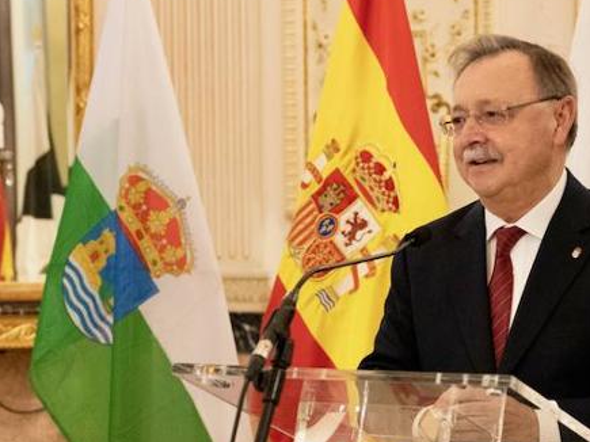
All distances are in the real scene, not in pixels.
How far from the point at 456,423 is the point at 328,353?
2.24 meters

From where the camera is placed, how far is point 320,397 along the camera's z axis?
7.59 feet

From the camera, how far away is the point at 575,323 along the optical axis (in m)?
2.55

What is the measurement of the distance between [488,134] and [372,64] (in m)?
1.99

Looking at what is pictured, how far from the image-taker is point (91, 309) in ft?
15.1

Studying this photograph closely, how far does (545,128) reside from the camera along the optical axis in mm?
2608

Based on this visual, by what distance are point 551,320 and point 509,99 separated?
326 millimetres

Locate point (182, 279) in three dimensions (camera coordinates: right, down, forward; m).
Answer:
(-0.29, 0.15, 4.57)

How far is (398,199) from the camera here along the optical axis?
4451 mm

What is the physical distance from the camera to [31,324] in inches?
253

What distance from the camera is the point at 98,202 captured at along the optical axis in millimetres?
4616

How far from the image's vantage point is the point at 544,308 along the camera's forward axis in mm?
2565

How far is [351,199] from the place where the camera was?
4.48 meters

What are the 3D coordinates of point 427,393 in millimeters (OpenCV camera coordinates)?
(167, 218, 2218)

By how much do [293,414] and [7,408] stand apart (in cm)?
407

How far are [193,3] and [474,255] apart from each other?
395 centimetres

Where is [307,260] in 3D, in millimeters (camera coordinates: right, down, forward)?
(30, 102, 4486)
